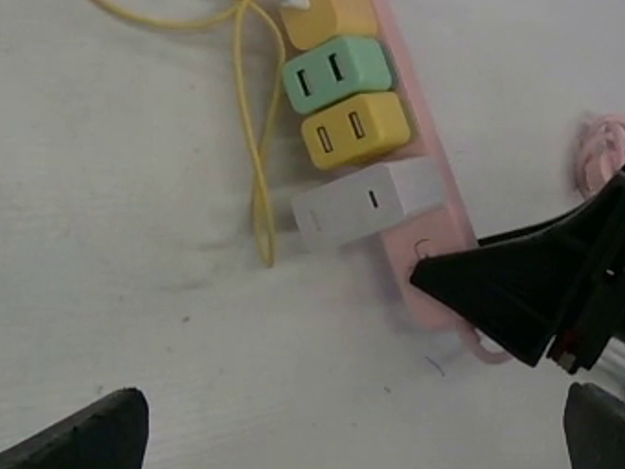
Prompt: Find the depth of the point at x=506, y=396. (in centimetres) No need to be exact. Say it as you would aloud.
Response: fifty centimetres

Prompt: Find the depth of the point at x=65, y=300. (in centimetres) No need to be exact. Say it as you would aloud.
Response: thirty-one centimetres

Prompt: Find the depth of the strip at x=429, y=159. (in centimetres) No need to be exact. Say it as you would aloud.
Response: thirty-five centimetres

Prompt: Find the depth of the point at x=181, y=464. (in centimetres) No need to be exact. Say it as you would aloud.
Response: thirty-four centimetres

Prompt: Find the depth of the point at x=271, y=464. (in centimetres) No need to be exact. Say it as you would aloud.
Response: thirty-seven centimetres

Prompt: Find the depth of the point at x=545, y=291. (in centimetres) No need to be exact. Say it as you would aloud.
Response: thirty-three centimetres

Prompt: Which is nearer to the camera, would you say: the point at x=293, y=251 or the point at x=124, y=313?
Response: the point at x=124, y=313

